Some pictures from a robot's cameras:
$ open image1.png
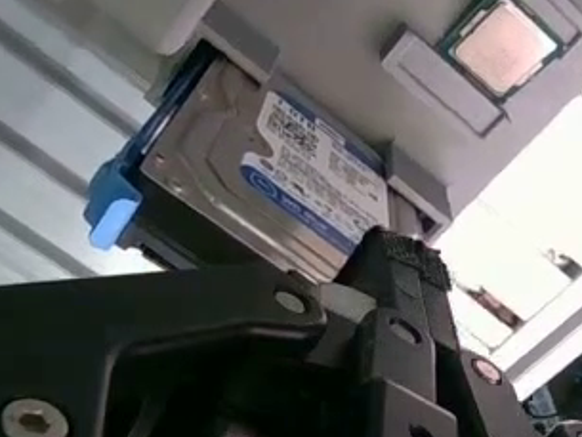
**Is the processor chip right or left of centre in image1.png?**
right

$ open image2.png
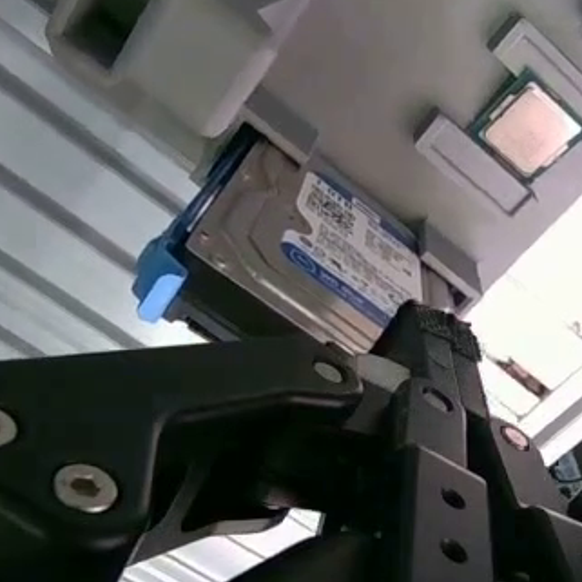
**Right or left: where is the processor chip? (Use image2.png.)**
right

